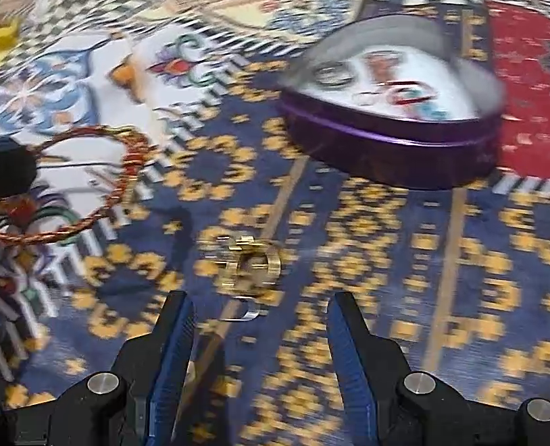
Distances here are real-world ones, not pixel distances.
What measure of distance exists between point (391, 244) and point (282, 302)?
46 mm

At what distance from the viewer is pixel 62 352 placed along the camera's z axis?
0.131 meters

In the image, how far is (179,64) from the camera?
24.4cm

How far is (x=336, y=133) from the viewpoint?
0.166 meters

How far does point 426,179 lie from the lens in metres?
0.163

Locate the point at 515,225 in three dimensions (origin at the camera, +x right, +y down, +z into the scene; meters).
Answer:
(0.094, 0.002, 0.145)

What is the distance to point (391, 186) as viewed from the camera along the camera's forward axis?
0.171m

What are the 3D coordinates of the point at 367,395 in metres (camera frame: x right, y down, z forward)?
(0.019, 0.036, 0.080)

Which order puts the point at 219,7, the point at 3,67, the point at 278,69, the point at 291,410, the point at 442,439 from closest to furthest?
1. the point at 442,439
2. the point at 291,410
3. the point at 278,69
4. the point at 219,7
5. the point at 3,67

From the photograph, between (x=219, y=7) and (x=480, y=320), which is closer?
(x=480, y=320)

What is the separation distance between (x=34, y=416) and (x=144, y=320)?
7.7cm

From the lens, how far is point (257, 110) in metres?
0.216

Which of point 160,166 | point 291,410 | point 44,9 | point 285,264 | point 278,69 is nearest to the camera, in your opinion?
point 291,410

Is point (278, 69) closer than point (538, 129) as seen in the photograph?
No

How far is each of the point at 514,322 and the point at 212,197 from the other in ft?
0.433

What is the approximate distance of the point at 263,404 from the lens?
12.2cm

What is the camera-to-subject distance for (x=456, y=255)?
144mm

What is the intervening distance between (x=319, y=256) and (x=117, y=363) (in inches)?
3.52

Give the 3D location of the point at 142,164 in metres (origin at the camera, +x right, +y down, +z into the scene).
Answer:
(-0.065, -0.028, 0.198)

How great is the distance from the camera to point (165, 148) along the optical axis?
20.5cm

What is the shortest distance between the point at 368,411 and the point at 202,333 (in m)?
0.080

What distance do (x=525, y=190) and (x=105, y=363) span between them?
0.583ft

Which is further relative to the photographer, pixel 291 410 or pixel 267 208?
pixel 267 208
